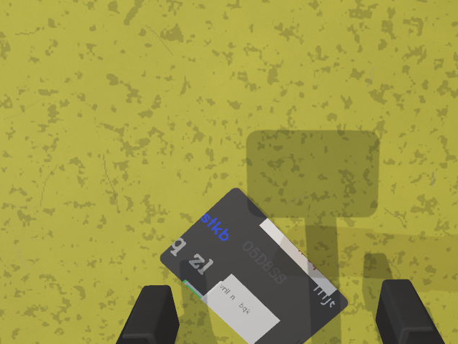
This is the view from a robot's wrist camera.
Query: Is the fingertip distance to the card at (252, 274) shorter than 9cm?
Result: yes
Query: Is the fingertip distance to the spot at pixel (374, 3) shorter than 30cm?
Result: yes
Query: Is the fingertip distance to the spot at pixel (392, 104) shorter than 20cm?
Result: yes
